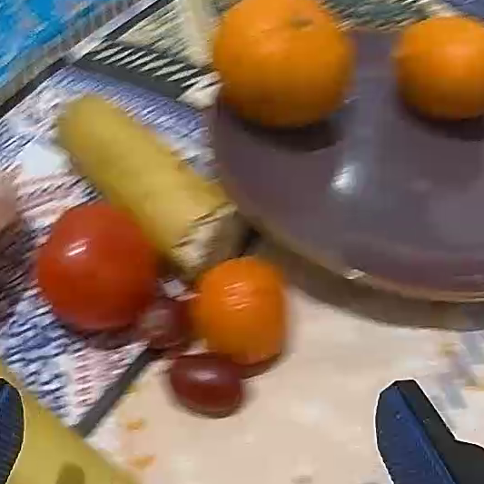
<question>Does dragging the tomato near 93,259 rightward take it away from the middle of the image?
1. yes 2. no</question>
<answer>2</answer>
<question>Would swinging the camera left bring the round board near 391,198 closer to the middle of the image?
1. no 2. yes</question>
<answer>1</answer>
